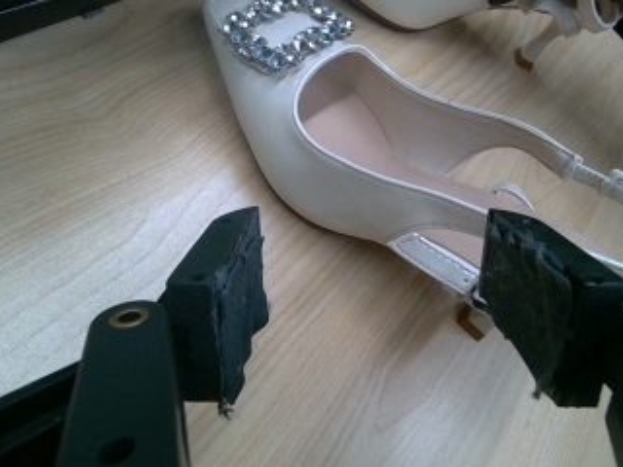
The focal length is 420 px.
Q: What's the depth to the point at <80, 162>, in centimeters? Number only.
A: 17.4
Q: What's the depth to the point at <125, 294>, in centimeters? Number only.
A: 16.2
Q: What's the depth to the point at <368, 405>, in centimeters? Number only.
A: 17.9
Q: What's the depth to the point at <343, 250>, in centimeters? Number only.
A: 20.4
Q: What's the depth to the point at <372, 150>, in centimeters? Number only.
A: 22.0
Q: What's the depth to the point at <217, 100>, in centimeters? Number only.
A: 21.0
